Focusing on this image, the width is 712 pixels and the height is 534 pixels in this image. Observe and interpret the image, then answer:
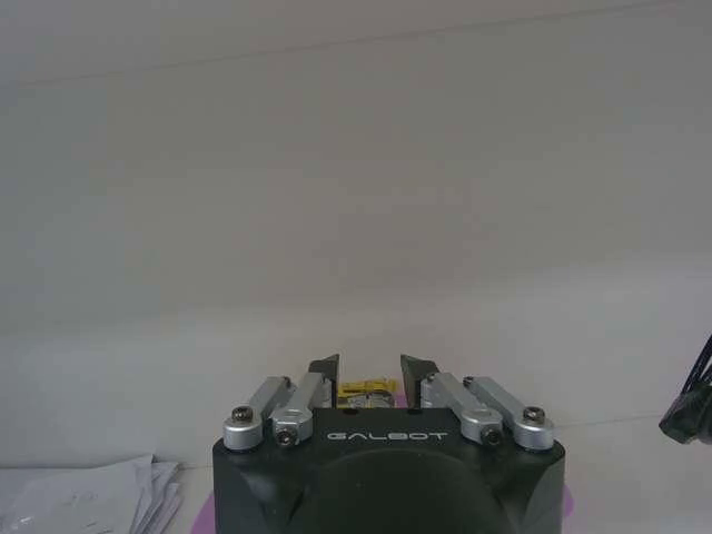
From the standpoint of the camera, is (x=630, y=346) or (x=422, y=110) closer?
(x=422, y=110)

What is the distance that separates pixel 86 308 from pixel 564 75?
443 millimetres

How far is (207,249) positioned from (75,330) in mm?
145

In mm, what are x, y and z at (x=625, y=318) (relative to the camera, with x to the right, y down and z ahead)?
(253, 44, 395)

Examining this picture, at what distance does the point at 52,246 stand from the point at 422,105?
0.329 m

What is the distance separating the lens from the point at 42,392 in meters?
0.404

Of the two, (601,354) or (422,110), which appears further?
(601,354)

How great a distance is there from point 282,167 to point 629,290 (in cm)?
32.5

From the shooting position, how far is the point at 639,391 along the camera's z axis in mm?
410

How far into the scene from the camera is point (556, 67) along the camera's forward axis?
0.332 metres

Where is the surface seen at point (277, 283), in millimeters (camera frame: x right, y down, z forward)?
(-64, 11, 384)

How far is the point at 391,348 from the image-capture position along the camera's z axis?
1.307 feet

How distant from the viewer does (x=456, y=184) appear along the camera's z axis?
1.176 feet

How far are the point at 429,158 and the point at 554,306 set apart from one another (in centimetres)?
17.7

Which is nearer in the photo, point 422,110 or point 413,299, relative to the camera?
point 422,110

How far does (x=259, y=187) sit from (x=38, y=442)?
1.077 ft

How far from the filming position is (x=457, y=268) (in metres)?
0.383

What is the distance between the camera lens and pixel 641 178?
358 mm

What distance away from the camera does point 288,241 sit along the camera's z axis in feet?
1.221

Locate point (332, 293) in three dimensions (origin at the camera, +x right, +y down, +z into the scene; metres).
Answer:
(-0.016, 0.020, 0.388)

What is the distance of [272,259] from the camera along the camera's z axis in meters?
0.377
